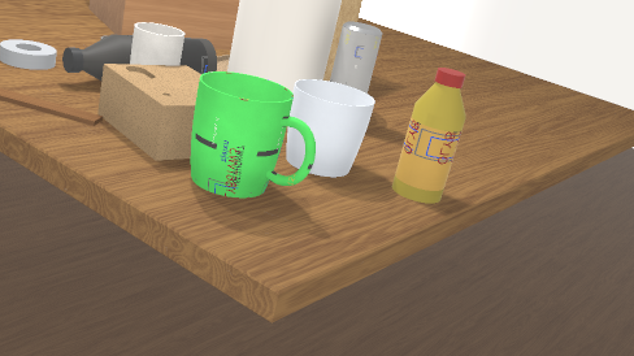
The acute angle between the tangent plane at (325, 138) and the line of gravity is 6°.
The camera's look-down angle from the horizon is 20°.
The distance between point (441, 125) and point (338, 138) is 109 mm.
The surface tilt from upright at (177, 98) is 90°.
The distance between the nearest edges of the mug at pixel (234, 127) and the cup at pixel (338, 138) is 51 mm.
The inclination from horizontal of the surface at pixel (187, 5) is 90°.
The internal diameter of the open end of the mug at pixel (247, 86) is 88 mm.
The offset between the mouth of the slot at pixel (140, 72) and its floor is 6 mm.
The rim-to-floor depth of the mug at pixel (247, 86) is 94 mm.
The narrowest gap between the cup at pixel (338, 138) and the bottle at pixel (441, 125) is 43 mm.
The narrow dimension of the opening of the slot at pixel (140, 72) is 23 mm.
